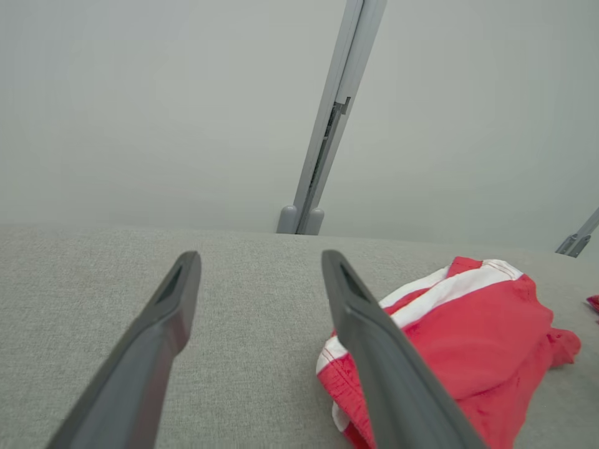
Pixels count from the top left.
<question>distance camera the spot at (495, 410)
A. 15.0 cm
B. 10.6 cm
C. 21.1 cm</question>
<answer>C.</answer>
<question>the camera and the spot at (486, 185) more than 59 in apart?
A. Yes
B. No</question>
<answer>B.</answer>
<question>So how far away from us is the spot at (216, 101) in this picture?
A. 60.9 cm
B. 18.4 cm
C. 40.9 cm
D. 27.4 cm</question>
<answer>A.</answer>
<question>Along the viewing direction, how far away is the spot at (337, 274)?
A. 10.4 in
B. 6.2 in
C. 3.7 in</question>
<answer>C.</answer>
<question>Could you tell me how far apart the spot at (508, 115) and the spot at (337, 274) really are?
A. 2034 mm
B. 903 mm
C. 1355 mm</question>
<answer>B.</answer>
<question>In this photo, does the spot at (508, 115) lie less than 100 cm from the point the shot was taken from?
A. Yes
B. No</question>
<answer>A.</answer>
